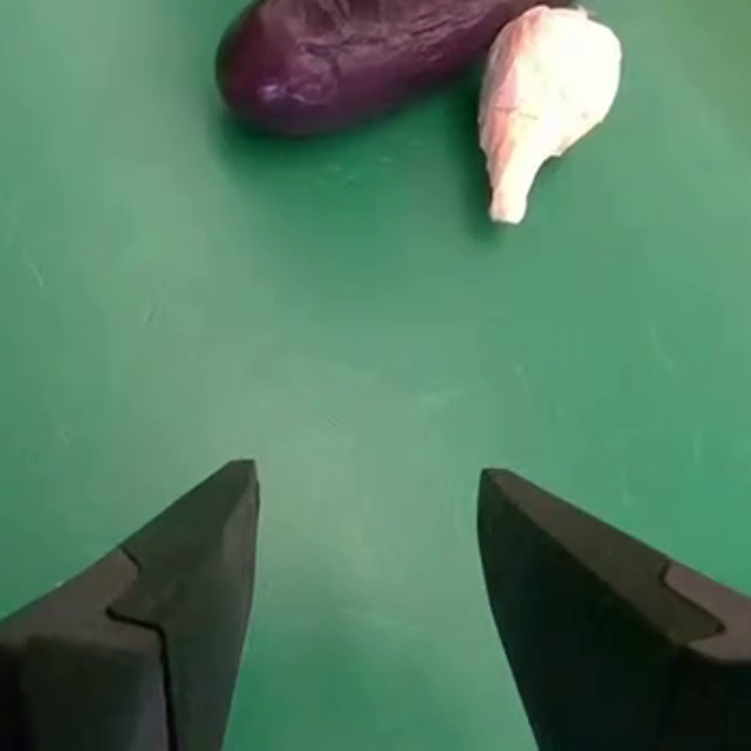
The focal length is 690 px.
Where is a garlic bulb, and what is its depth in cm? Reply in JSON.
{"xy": [550, 83], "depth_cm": 19.6}
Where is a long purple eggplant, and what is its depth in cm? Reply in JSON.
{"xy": [334, 51], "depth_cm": 18.5}
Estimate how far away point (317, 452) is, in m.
0.180
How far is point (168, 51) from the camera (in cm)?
21.9
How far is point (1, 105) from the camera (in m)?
0.204
